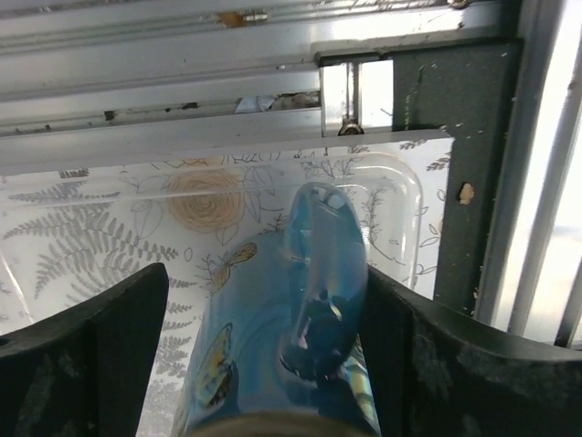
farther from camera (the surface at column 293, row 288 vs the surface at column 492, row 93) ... the surface at column 492, row 93
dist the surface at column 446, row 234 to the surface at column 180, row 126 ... 16.0 centimeters
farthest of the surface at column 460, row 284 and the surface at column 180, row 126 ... the surface at column 460, row 284
